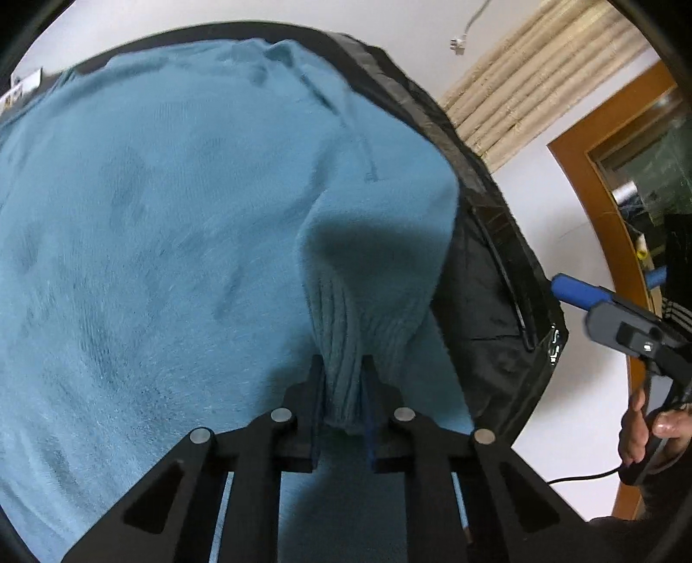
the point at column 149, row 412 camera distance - 99 mm
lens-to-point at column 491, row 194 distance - 258 mm
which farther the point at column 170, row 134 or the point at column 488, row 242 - the point at column 488, row 242
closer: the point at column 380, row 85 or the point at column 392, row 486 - the point at column 392, row 486
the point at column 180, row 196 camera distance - 138 mm
